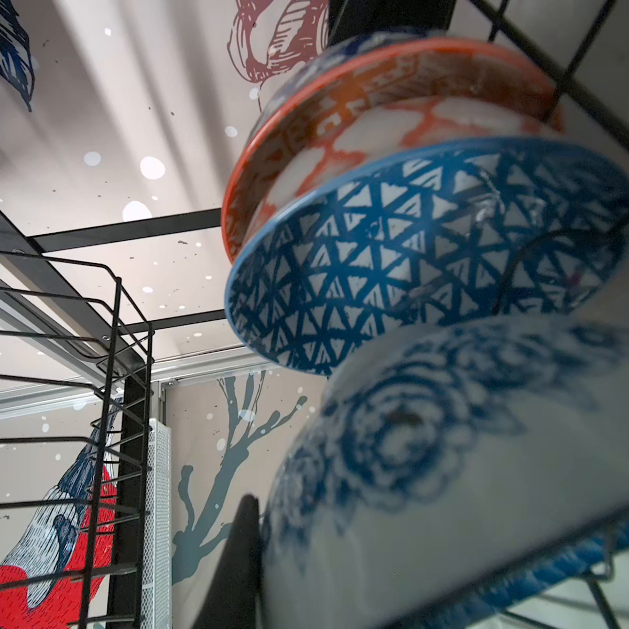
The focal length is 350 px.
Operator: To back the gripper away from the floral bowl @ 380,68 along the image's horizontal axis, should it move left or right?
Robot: left
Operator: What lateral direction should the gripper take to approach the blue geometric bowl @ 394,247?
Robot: right
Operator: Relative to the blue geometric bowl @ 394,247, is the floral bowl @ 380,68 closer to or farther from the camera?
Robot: closer
